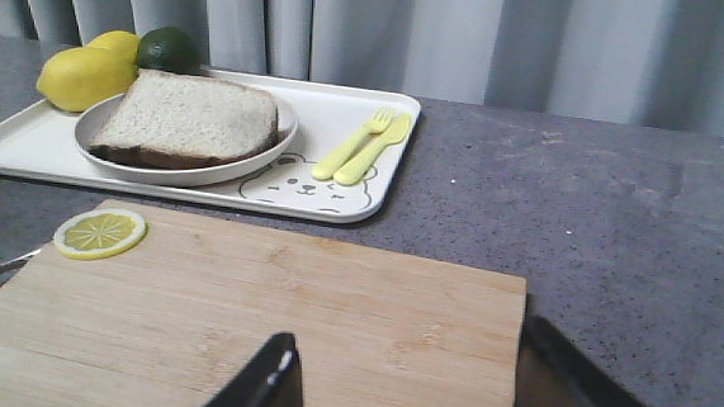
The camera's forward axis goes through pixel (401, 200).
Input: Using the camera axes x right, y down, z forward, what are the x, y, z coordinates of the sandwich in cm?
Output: [-19.2, -6.8, 53.3]
